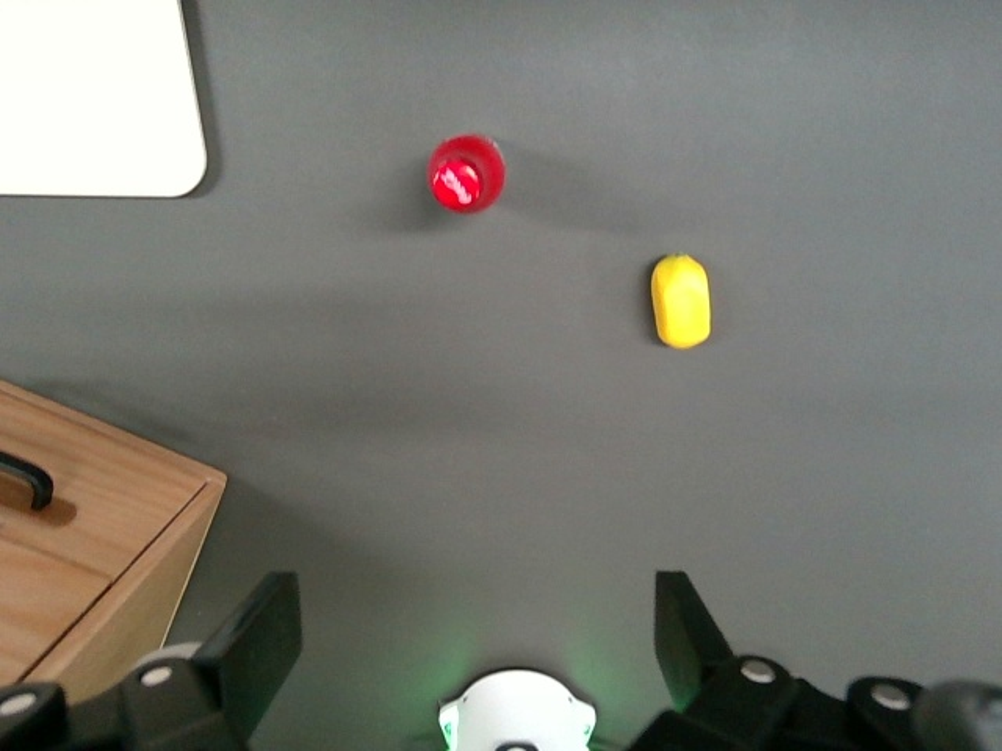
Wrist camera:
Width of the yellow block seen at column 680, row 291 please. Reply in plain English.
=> The real-world width of the yellow block seen at column 680, row 291 is close to 1.8in.
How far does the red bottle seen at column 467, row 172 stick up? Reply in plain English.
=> As it sits, the red bottle seen at column 467, row 172 is 7.3in tall.
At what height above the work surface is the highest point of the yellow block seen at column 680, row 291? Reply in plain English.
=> The top of the yellow block seen at column 680, row 291 is 1.8in above the work surface.
